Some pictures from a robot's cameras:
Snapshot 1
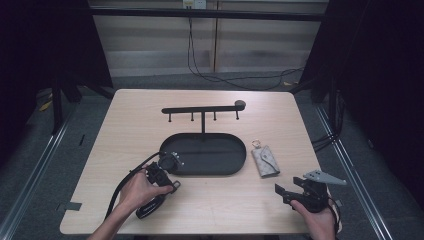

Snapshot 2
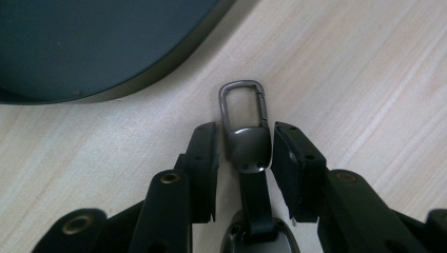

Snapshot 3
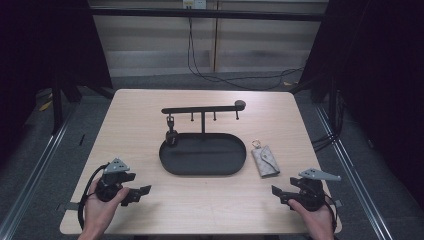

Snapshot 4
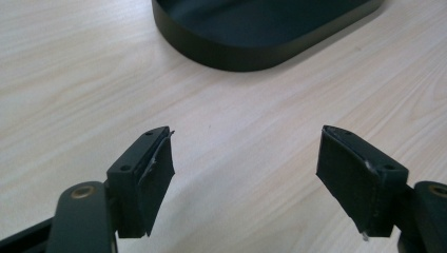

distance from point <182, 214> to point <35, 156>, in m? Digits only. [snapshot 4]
0.101
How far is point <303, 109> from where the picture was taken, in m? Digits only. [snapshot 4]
0.187
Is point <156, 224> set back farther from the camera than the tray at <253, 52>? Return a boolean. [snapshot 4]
False
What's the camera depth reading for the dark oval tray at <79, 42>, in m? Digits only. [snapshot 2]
0.103
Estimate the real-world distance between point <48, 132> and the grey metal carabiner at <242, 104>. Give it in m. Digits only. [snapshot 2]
0.092
